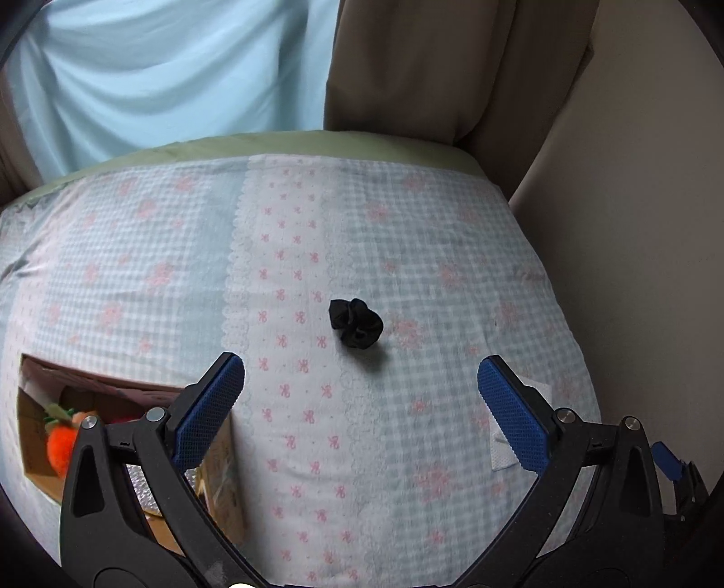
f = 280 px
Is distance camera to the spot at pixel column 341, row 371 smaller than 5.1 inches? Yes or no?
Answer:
No
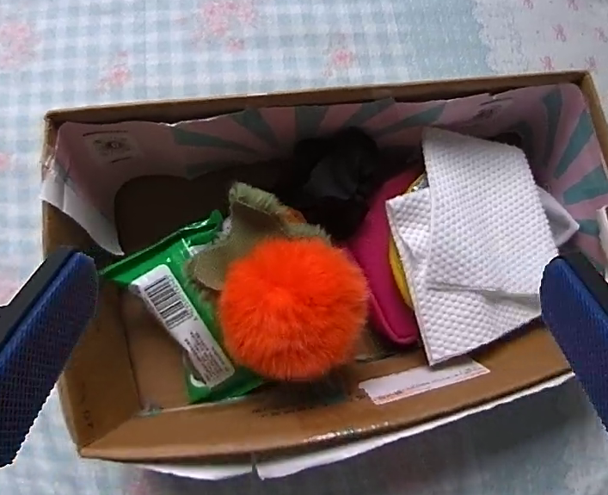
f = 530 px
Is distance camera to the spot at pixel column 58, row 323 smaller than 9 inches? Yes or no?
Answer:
Yes
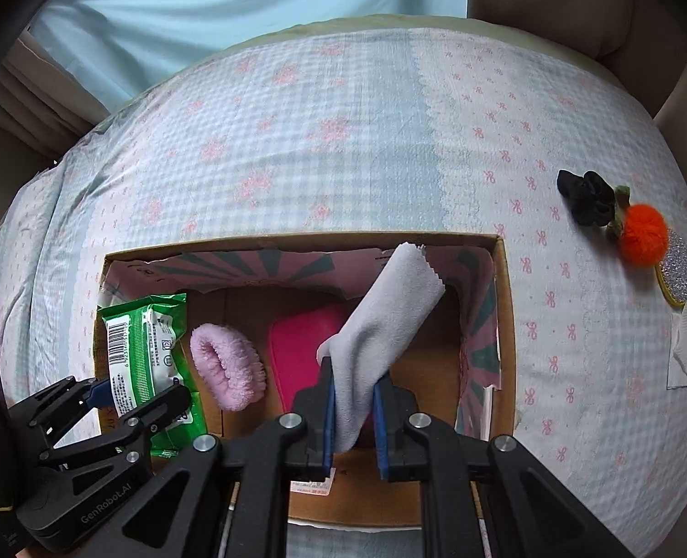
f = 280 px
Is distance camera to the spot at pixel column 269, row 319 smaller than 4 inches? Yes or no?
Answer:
No
